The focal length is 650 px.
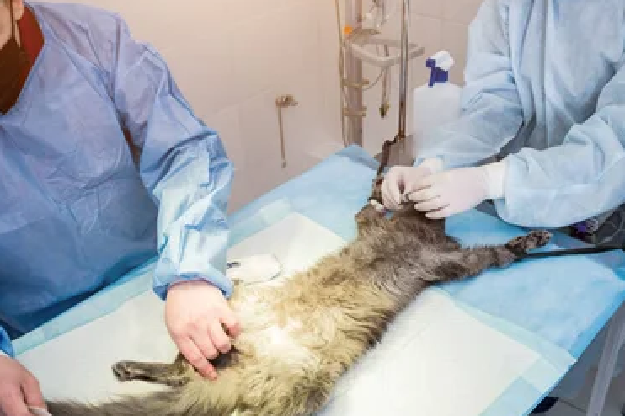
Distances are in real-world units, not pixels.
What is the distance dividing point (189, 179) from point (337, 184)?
533mm

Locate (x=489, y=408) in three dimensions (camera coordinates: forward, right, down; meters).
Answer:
(1.25, 0.35, 0.39)

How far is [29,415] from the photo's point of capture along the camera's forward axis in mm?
1222

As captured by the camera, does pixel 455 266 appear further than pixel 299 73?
No

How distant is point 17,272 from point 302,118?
2290mm

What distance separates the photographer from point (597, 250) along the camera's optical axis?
1610mm

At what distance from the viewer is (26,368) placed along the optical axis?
1.42 metres

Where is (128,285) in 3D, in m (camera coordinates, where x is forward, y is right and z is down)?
(1.65, -0.46, 0.19)

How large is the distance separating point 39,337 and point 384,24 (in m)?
2.42

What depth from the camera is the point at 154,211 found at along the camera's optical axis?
1865mm

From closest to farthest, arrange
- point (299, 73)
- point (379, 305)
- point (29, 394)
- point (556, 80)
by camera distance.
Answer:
1. point (29, 394)
2. point (379, 305)
3. point (556, 80)
4. point (299, 73)

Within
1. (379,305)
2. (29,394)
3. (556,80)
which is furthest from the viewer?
(556,80)

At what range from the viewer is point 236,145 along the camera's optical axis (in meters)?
3.43

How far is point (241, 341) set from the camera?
1464mm

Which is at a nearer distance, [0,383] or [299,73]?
[0,383]

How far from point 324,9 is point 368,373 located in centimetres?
263

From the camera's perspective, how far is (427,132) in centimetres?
207

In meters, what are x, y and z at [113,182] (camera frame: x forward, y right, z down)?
(1.73, -0.52, -0.07)

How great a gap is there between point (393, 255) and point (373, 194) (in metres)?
0.25

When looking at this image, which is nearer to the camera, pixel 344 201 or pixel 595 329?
pixel 595 329

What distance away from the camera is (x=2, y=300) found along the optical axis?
1.73 metres

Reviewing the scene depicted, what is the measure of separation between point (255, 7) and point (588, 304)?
2.31 metres

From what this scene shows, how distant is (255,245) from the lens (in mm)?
1762
